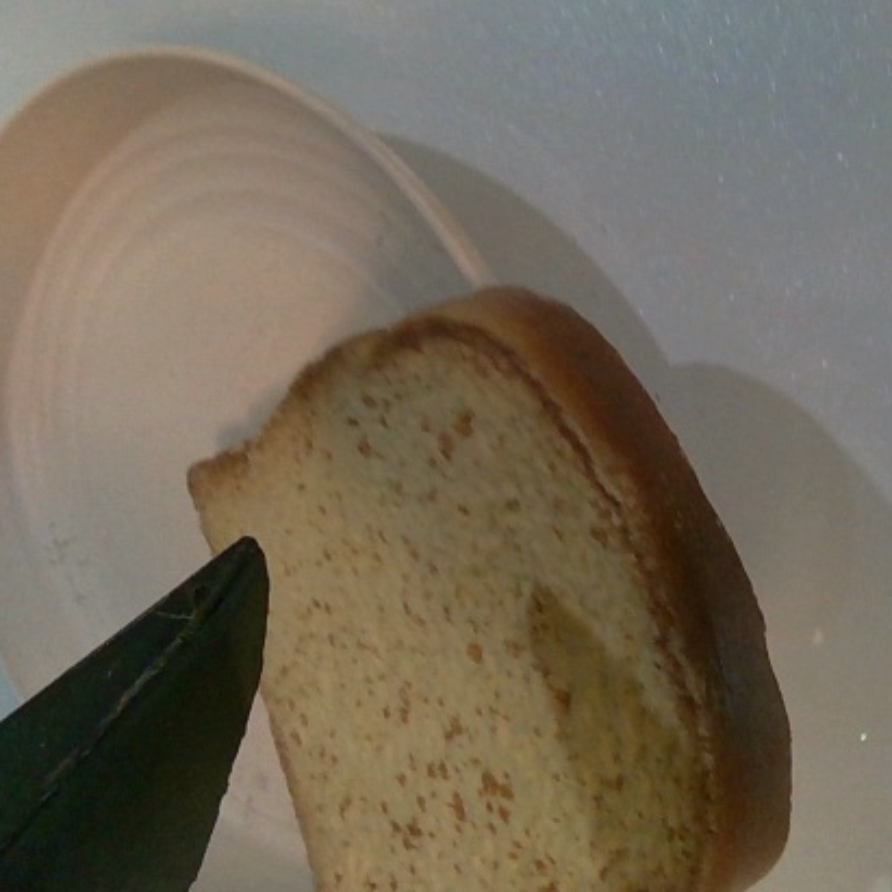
<question>aim check on the bread located at (508, 613), tolerance 1.5 cm
Return a boolean.</question>
<answer>false</answer>
<question>how far ahead of the gripper tips is the bread located at (508, 613) along its axis</question>
<answer>The bread located at (508, 613): 2.3 cm.</answer>
